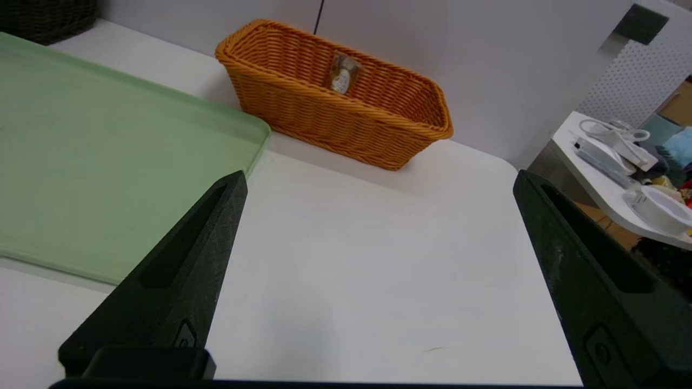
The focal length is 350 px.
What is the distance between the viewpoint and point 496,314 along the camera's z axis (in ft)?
1.114

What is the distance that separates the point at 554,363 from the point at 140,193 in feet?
1.324

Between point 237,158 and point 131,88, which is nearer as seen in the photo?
point 237,158

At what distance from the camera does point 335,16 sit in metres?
0.521

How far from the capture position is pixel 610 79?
113.5 cm

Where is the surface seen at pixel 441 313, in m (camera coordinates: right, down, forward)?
(0.085, 0.107, 0.321)

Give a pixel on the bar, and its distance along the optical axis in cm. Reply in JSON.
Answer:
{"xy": [342, 81], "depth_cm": 49.1}

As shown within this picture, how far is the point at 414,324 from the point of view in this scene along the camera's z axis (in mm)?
302

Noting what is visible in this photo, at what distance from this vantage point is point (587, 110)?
1200 millimetres

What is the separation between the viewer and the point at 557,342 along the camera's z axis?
338 mm

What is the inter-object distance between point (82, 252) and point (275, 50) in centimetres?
39.1

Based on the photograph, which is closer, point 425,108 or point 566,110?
point 425,108

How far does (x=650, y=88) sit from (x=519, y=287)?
1197mm

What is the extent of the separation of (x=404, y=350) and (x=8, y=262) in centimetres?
28.8

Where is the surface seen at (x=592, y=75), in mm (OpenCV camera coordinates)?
(380, -190, 541)

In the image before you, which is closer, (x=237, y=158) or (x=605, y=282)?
(x=605, y=282)

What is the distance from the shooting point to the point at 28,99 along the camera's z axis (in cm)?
35.4

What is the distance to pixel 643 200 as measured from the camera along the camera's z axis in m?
0.643
